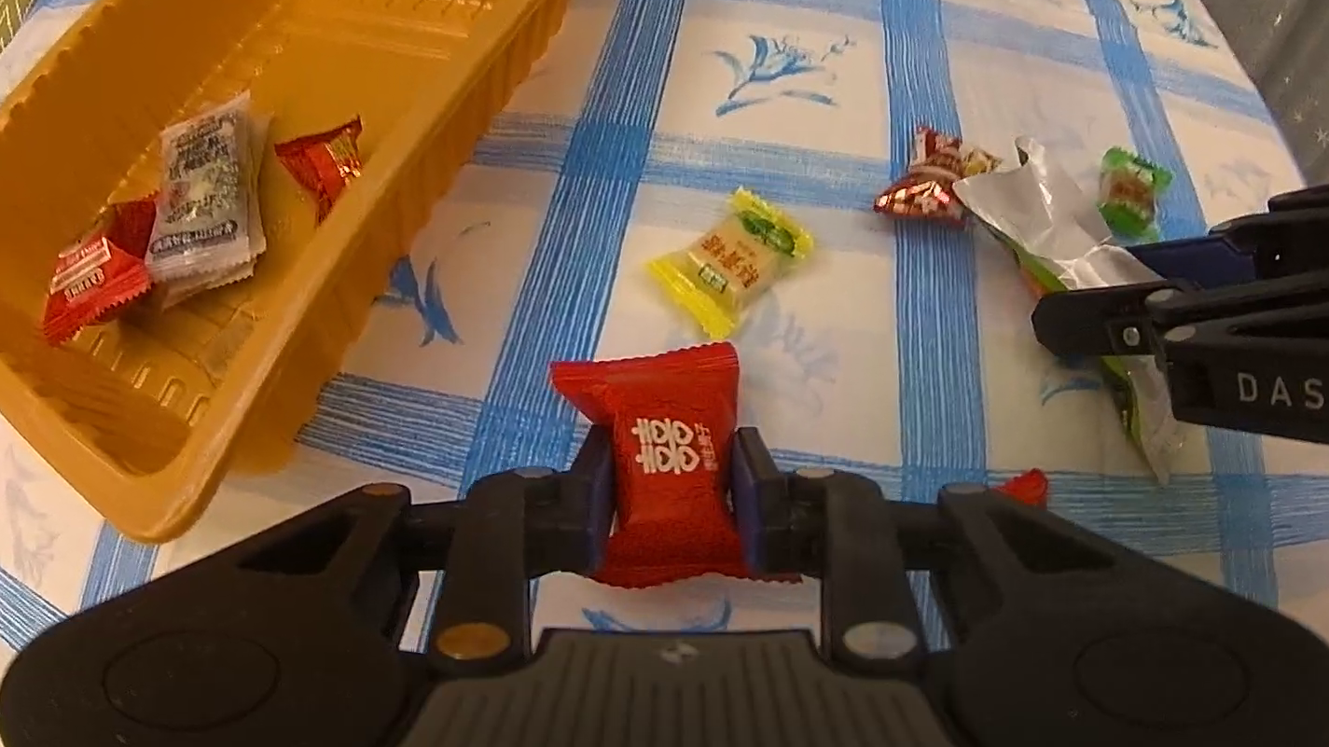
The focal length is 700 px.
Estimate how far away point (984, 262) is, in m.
0.216
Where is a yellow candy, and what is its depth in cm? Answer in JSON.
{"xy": [732, 258], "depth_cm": 20.1}
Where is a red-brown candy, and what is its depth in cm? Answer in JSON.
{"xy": [930, 176], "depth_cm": 21.7}
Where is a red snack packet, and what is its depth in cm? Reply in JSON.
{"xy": [650, 398], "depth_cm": 15.1}
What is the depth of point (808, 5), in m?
0.288
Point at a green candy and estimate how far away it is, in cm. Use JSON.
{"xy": [1131, 184], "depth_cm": 21.9}
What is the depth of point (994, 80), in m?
0.267
